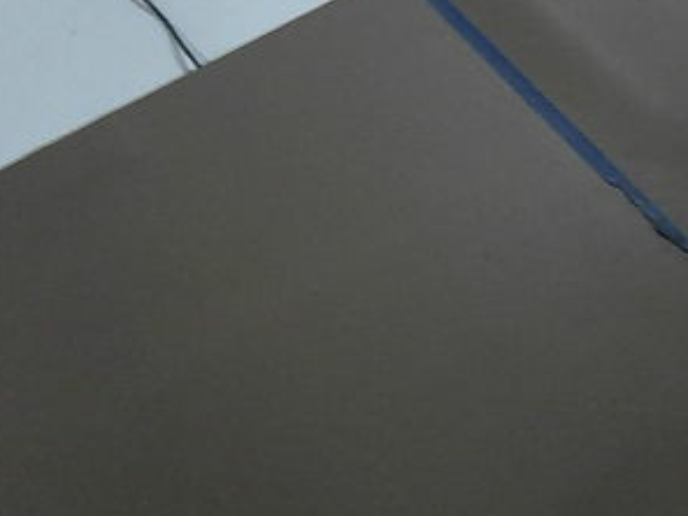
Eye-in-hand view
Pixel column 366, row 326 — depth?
0.46 m.
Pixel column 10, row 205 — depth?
0.51 m.
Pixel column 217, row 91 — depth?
0.53 m.
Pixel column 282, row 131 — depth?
0.51 m.
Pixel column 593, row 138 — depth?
0.49 m.
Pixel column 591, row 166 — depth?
0.49 m.
